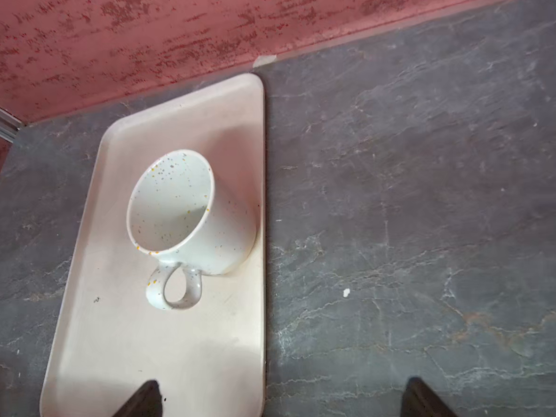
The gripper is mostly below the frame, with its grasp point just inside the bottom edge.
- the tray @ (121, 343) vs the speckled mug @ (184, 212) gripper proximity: the speckled mug
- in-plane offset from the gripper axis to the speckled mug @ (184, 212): left 9.2 cm, down 5.4 cm
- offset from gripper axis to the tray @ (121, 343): left 16.8 cm, down 18.4 cm
